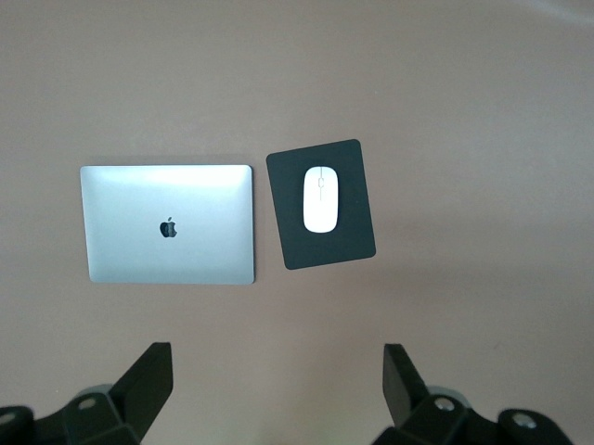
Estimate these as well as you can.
1. Measure the straight-line distance from pixel column 303, row 137 to pixel column 277, row 177. In centimeters, please. A rough figure will do.
8
2. i need the depth for pixel column 51, row 358
In centimeters, please. A rough figure will do.
67
3. Give the 3D distance separating pixel column 51, row 358 and pixel column 451, row 69. In centimeters, please. A rough figure will do.
88
4. Can you tell me whether pixel column 493, row 424 or pixel column 277, row 177 is closer to the camera?
pixel column 493, row 424
5. What depth would a depth sensor at the camera report for pixel column 303, row 137? In centimeters, please. A rough figure will do.
61
